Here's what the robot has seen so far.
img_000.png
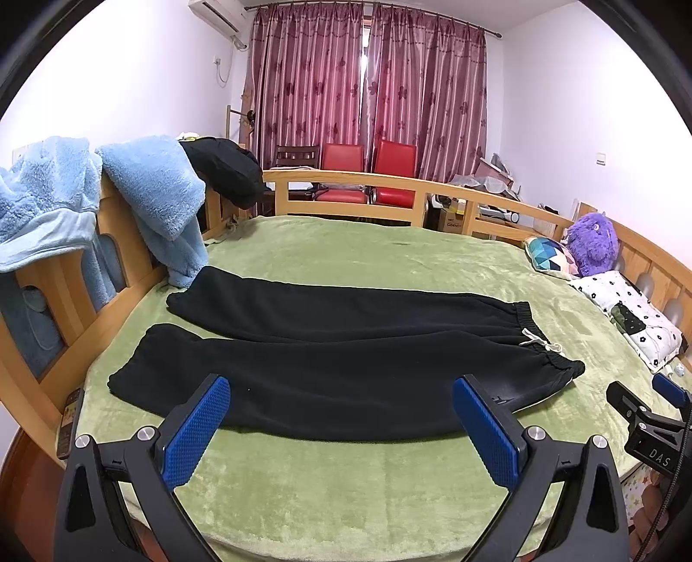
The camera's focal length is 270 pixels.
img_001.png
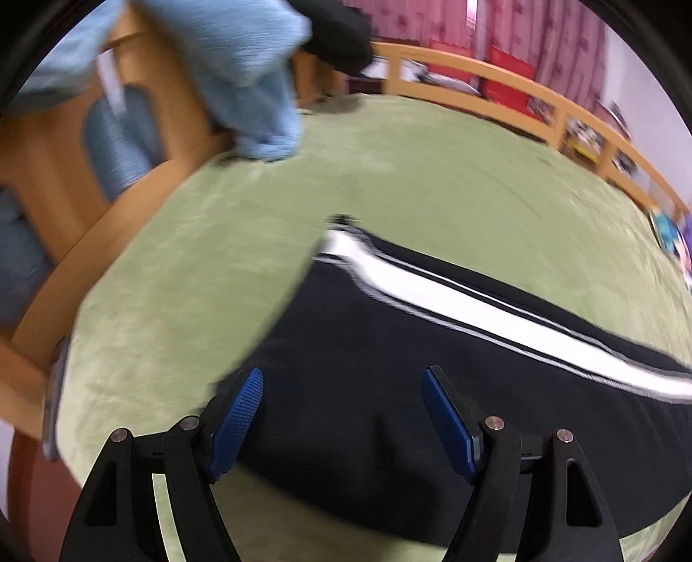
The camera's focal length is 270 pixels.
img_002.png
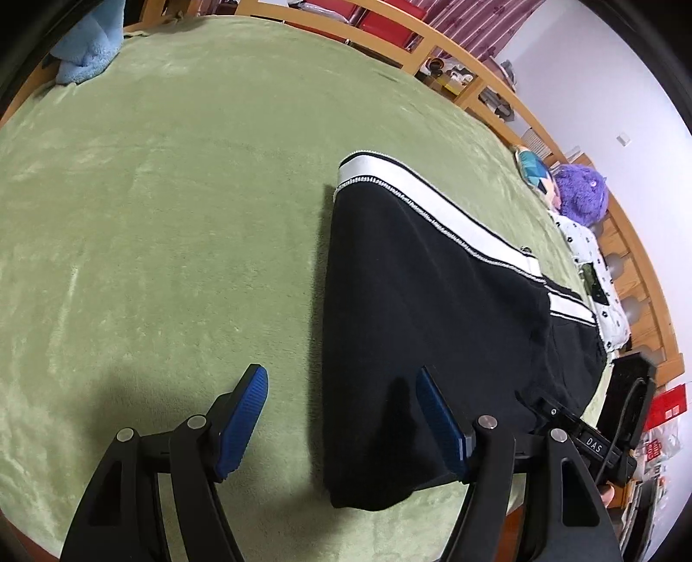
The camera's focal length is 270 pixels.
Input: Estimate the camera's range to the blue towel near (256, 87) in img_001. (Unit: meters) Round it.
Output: 0.33 metres.
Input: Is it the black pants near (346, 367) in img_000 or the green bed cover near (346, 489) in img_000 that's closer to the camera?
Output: The green bed cover.
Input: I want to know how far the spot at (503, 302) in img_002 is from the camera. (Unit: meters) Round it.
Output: 0.21 metres.
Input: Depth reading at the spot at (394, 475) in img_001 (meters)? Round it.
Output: 0.14 metres.
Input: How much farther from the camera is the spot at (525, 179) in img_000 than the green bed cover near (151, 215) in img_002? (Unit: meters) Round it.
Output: 1.63 metres.
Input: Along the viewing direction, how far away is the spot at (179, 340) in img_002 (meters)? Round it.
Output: 0.13 metres.
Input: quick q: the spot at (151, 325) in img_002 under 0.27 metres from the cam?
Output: Yes.
